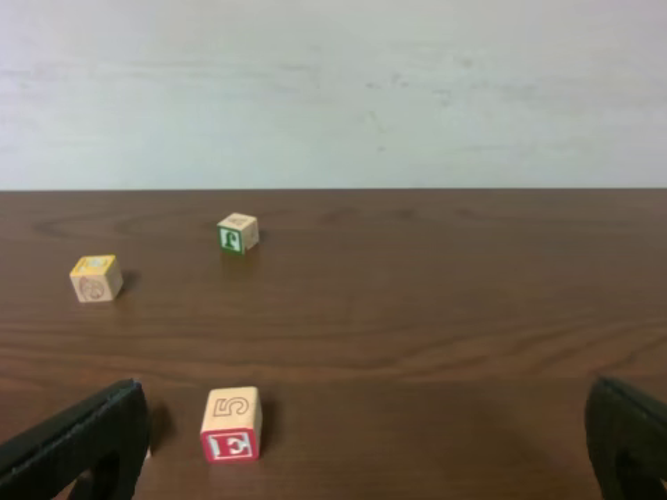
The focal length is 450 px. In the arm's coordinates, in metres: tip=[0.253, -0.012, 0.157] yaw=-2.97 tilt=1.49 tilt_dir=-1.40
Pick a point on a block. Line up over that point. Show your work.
Block: pixel (232, 414)
Where the gripper would land: below the image
Offset right in the image ~ -0.075 m
Offset up in the image ~ 0.116 m
Image right, in the arm's axes = (cos(yaw), sin(yaw)) = (cos(-2.97), sin(-2.97)) = (-0.985, -0.171)
Image up, in the arm's axes = (-sin(yaw), cos(yaw)) = (0.171, -0.985)
Move = offset right * image right + offset up * image up = -0.075 * (-0.985, -0.171) + 0.116 * (0.171, -0.985) = (0.094, -0.101) m
Goal = tip + move = (0.253, -0.012) + (0.094, -0.101) = (0.347, -0.113) m
Distance to move = sqrt(0.094**2 + (-0.101)**2) = 0.138 m
Lined up to begin with (within 0.02 m)? 0.138 >= 0.02, so no
